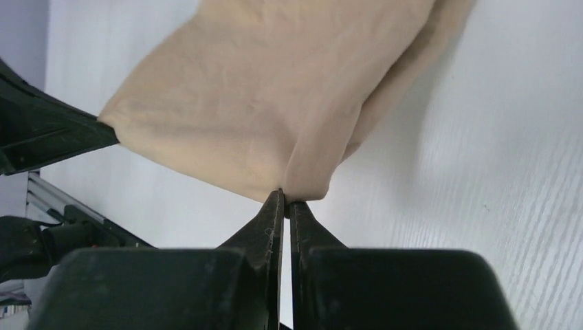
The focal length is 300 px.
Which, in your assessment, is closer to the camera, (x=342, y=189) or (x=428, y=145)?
(x=428, y=145)

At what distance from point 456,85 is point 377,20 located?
8.0 centimetres

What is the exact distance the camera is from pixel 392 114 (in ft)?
0.829

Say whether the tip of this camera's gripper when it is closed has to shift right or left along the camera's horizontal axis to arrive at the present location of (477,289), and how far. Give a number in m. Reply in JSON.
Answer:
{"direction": "right", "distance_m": 0.023}

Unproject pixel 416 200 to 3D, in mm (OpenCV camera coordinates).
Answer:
(102, 28, 244)

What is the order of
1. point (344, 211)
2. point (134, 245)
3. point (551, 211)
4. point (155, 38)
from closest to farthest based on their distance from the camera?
point (551, 211), point (344, 211), point (155, 38), point (134, 245)

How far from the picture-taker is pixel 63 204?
0.591m

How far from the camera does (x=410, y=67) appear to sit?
0.754ft

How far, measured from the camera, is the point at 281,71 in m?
0.269

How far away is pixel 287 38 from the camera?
0.924 ft

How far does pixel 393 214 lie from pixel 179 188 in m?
0.281

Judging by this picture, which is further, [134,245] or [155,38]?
[134,245]

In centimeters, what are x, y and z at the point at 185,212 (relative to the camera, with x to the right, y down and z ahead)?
(-14.3, 6.1, 39.5)

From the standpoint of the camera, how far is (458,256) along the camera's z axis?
0.113ft

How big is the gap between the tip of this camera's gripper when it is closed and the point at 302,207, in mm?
33

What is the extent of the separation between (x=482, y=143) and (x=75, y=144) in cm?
33.8

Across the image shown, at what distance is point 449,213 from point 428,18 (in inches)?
5.96

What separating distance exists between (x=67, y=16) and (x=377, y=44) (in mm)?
636

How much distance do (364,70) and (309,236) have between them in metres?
0.151

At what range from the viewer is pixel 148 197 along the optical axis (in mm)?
439

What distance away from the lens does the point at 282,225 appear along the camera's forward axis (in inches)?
3.91

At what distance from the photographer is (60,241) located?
46.2cm

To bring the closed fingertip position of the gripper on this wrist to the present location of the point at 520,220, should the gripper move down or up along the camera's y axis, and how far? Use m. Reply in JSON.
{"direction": "down", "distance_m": 0.022}

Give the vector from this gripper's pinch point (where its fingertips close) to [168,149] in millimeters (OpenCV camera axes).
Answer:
(-89, -29, 69)

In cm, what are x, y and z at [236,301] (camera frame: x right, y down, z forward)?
(-0.7, 1.6, 3.5)

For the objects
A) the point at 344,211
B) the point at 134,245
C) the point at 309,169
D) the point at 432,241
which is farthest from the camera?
the point at 134,245

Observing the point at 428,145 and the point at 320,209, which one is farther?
the point at 320,209
